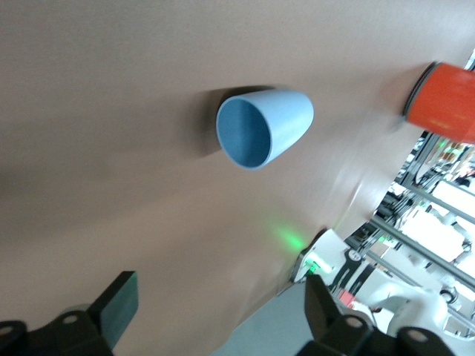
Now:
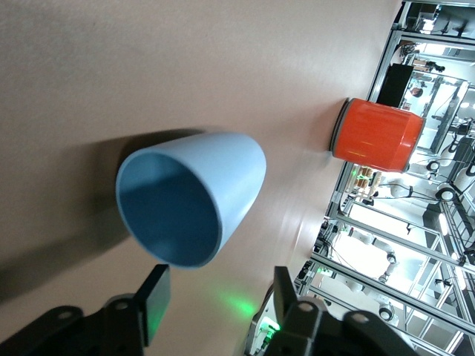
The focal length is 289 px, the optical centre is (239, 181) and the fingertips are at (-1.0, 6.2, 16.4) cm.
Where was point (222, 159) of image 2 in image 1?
[279, 107]
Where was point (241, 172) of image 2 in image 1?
[291, 117]
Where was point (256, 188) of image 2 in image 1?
[300, 131]
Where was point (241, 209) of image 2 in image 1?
[287, 140]
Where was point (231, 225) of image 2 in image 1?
[279, 147]
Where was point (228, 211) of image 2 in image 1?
[277, 138]
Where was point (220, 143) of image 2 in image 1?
[281, 96]
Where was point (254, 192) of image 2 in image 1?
[297, 133]
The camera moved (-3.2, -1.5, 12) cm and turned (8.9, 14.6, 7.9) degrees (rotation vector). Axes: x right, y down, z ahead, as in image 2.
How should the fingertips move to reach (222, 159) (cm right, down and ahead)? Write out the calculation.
In image 1: (279, 107)
Lens distortion: small
Without the rotation = (279, 107) rotated by (-8.9, -14.6, -7.9) degrees = (198, 154)
Disparity in x = 198 - 222 = -24 px
Pixels from centre = 198 - 239 = -41 px
Depth = (focal length * move right - pixels from centre * move ahead) / disparity = (289 * (-3.2) - (-41) * 12) / (-24) = (-924.8 - (-492)) / (-24) = -432.8 / (-24) = 18.0 cm
Right of the camera = (x - centre x) * depth / focal length = (222 - 239) * 18.0 / 289 = -1.1 cm
Down from the camera = (y - centre y) * depth / focal length = (159 - 181) * 18.0 / 289 = -1.4 cm
Offset = (right, down, depth) - fingertips = (-1.1, -1.4, 18.0) - (-1.0, 6.2, 16.4) = (-0.1, -7.6, 1.6) cm
Would closing now pinch that exact spot? no
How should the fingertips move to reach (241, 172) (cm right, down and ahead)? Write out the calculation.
In image 1: (291, 117)
Lens distortion: small
Without the rotation = (291, 117) rotated by (-8.9, -14.6, -7.9) degrees = (211, 162)
Disparity in x = 211 - 241 = -30 px
Pixels from centre = 211 - 239 = -28 px
Depth = (focal length * move right - pixels from centre * move ahead) / disparity = (289 * (-3.2) - (-28) * 12) / (-30) = (-924.8 - (-336)) / (-30) = -588.8 / (-30) = 19.6 cm
Right of the camera = (x - centre x) * depth / focal length = (241 - 239) * 19.6 / 289 = 0.1 cm
Down from the camera = (y - centre y) * depth / focal length = (172 - 181) * 19.6 / 289 = -0.6 cm
Offset = (right, down, depth) - fingertips = (0.1, -0.6, 19.6) - (-1.0, 6.2, 16.4) = (1.1, -6.8, 3.2) cm
Would closing now pinch that exact spot? no
